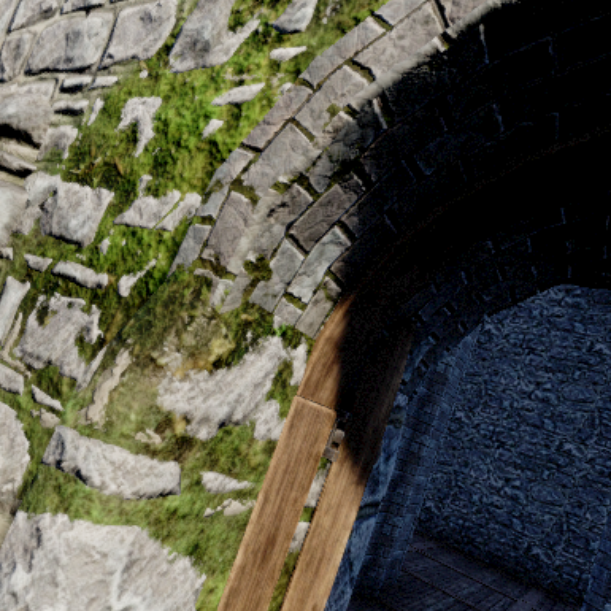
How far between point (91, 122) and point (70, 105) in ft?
1.01

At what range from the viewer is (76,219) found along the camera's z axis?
95.3 inches

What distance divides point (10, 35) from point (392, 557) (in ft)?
31.9

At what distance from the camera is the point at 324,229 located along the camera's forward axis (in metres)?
1.93

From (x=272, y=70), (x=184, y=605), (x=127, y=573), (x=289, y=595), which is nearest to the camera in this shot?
(x=127, y=573)

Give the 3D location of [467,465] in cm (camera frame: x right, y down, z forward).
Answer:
(564, 571, 1806)

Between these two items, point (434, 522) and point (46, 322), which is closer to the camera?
point (46, 322)

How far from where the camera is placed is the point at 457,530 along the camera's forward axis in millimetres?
17450

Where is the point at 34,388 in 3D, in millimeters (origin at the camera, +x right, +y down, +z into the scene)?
(-1211, 371, 2149)

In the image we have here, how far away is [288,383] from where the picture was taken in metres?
2.12

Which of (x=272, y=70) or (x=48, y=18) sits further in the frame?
(x=48, y=18)

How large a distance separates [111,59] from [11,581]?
8.33ft

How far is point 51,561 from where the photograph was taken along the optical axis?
143 cm

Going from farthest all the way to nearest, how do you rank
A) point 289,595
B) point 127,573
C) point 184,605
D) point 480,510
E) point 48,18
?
point 480,510 → point 48,18 → point 289,595 → point 184,605 → point 127,573

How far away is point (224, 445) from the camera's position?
1.84 meters

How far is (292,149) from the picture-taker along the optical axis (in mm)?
1692

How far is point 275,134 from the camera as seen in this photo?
5.76ft

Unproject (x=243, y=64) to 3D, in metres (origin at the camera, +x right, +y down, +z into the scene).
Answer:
(-0.27, -1.00, 2.18)

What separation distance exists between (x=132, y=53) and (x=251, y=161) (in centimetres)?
141

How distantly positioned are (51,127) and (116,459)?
2184 millimetres

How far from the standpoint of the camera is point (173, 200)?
2.11m

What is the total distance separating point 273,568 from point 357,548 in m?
1.00

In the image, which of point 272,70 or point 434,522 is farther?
point 434,522
